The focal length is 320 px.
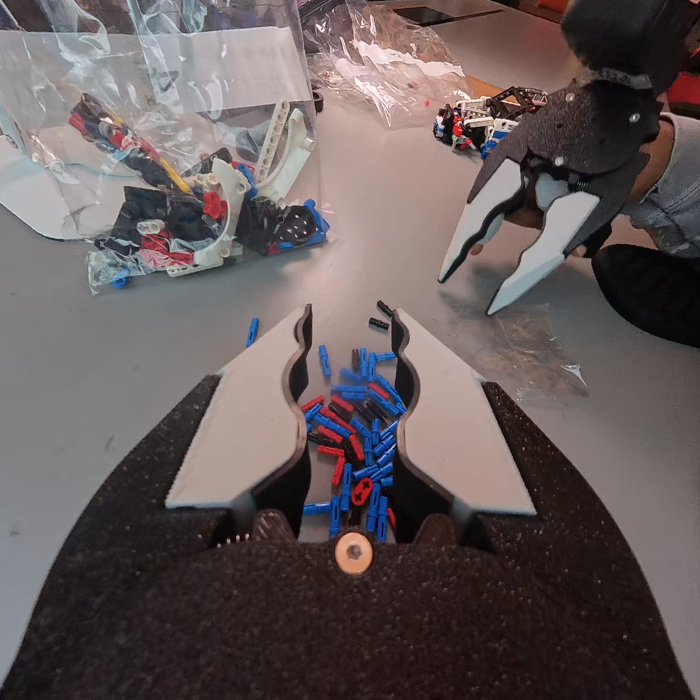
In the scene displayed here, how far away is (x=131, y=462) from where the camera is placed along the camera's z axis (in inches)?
2.78

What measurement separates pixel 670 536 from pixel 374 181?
0.393m

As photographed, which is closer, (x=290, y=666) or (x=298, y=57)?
(x=290, y=666)

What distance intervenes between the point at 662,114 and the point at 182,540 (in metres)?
0.399

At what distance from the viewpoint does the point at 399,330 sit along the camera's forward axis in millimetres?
122

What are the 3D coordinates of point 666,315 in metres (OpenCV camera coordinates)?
(0.291, -0.032, 0.292)

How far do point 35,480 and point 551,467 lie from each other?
21.8 centimetres

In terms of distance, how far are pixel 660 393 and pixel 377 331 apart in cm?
23.6

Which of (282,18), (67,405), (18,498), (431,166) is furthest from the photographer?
(431,166)

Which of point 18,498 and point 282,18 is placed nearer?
point 18,498

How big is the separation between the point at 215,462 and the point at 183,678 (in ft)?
0.116

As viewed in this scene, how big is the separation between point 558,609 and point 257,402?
0.233 feet

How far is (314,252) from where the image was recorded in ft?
0.944

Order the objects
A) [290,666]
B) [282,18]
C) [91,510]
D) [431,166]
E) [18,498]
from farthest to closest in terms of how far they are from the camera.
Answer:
[431,166] > [282,18] > [18,498] > [91,510] > [290,666]

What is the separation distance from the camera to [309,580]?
49 millimetres

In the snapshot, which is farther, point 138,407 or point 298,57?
point 298,57

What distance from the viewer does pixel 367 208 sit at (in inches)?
13.44

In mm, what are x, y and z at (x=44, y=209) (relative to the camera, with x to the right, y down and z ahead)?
(-240, -111, 255)

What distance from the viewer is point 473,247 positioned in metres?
0.300

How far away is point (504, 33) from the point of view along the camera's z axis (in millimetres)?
922

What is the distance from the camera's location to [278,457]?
7.2 cm

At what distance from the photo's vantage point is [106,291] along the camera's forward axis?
0.746 feet

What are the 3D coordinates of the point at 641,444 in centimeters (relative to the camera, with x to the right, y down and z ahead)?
(20.9, 6.7, 23.0)
